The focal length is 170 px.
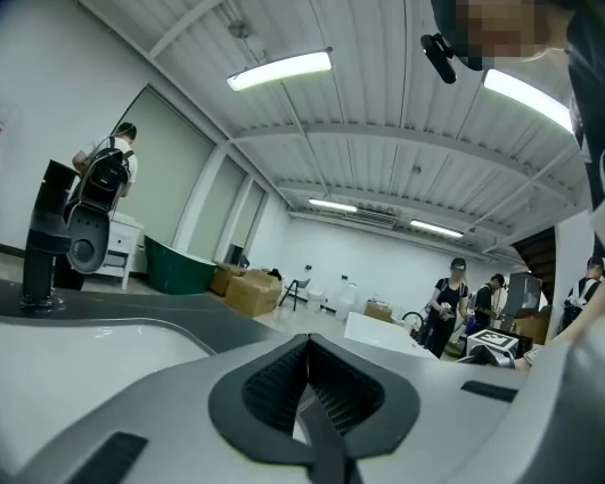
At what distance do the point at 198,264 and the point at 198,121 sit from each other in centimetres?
234.6

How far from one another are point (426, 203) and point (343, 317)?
334.1 centimetres

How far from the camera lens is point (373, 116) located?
1.841m

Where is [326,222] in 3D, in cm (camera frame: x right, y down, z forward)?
(67.4, -55.1, 480.5)

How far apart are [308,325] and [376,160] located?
10.177 ft

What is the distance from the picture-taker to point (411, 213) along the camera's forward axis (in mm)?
3578

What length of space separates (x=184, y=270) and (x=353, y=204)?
386.9 cm

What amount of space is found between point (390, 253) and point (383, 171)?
235.5 cm

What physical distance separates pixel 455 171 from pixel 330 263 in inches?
136.20

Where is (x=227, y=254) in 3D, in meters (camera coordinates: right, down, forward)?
(-1.723, 0.279, 3.748)

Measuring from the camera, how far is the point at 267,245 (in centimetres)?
461.6

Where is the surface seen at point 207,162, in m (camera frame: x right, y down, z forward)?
(-1.712, -1.462, 2.761)

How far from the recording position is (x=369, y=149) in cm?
242.8

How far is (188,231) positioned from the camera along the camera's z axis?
8.714ft

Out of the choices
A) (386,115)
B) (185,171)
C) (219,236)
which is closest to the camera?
(386,115)

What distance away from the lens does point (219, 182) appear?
3.128 meters

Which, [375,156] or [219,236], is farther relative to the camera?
[219,236]

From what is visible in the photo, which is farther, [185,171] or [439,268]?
[439,268]

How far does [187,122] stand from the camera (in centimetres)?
217.9

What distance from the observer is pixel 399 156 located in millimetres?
2321

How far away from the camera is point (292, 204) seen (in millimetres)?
4725

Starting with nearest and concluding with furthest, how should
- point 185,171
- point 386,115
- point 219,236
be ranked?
point 386,115 < point 185,171 < point 219,236

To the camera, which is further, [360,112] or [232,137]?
[232,137]
